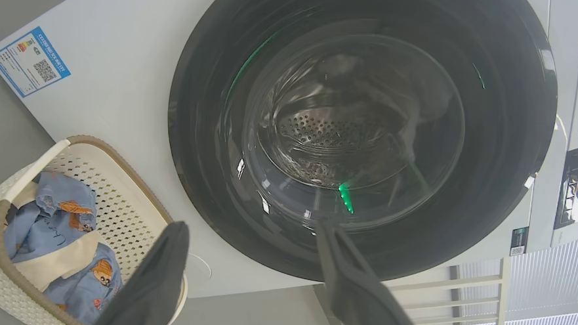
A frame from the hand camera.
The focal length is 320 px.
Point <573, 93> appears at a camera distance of 0.418 meters.
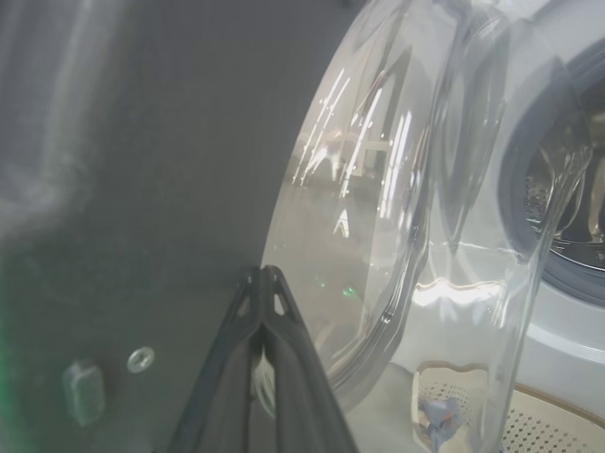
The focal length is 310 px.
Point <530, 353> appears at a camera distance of 0.483 meters.
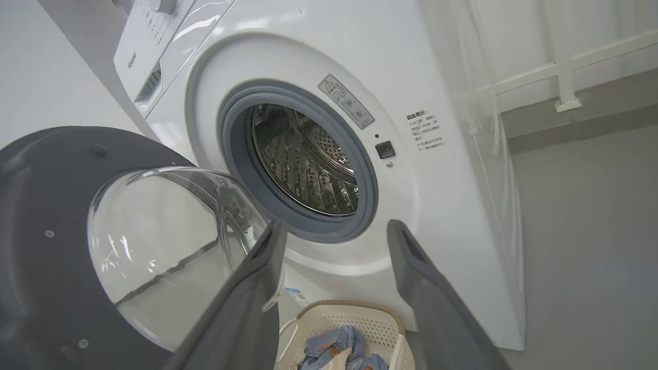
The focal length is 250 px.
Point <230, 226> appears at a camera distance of 0.376 meters.
